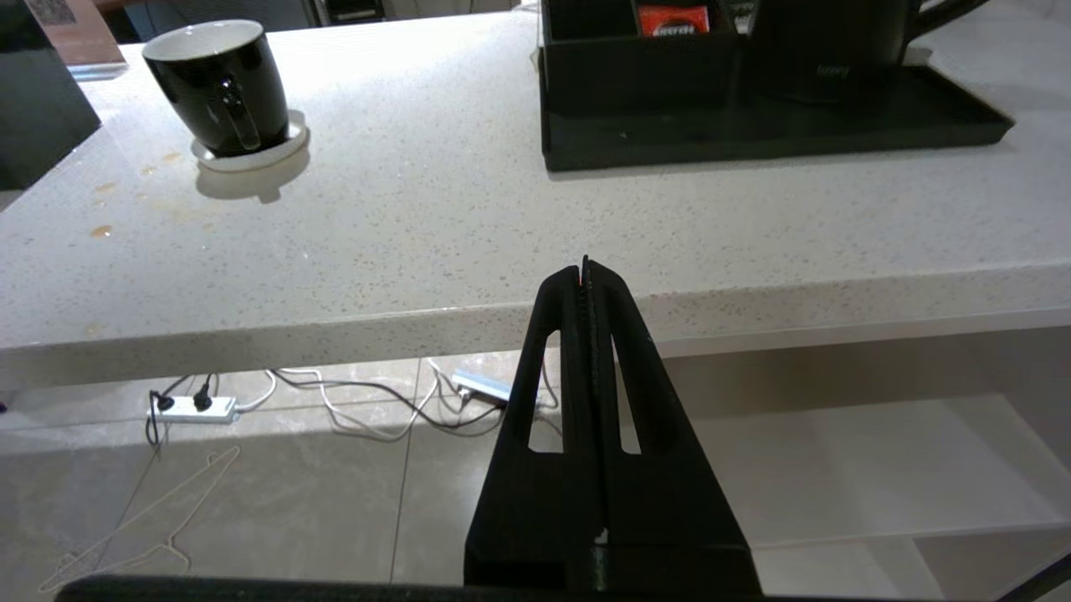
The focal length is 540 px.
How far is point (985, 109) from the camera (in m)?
0.43
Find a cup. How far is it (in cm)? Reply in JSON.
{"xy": [210, 59], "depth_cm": 39.2}
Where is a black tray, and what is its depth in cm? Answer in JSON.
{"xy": [927, 115], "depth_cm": 45.0}
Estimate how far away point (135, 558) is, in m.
1.09
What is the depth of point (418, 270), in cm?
34.8
